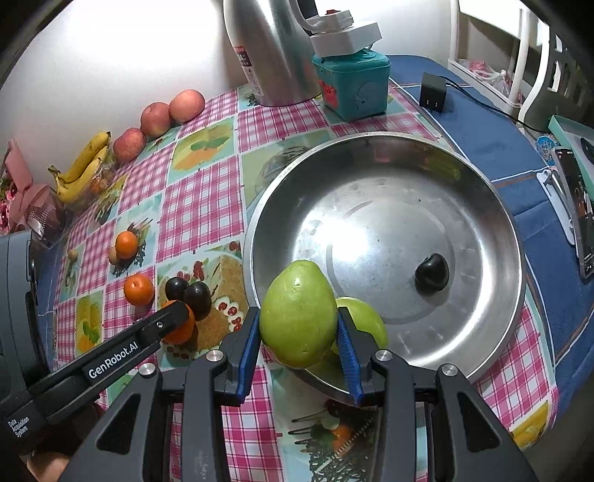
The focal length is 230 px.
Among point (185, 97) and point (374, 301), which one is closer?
point (374, 301)

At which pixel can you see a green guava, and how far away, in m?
(366, 321), 0.132 m

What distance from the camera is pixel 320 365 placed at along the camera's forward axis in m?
0.141

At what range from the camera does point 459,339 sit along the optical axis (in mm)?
133

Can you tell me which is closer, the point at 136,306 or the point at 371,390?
the point at 371,390

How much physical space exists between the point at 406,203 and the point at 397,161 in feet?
0.145

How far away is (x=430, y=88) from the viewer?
207mm

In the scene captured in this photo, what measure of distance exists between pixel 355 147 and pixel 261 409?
249 millimetres

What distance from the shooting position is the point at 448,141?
0.690 ft

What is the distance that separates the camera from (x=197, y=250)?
22.6cm

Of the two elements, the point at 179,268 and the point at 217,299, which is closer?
the point at 217,299

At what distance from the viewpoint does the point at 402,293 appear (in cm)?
16.5

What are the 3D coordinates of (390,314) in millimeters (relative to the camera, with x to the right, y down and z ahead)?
(73, 46, 161)

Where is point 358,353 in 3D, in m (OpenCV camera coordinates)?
(0.024, 0.037, 0.078)

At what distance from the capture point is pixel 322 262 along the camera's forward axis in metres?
0.190

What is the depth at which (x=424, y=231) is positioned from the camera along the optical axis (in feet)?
0.586

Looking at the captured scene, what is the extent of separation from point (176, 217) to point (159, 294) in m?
0.098

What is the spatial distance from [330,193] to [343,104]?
0.128 metres
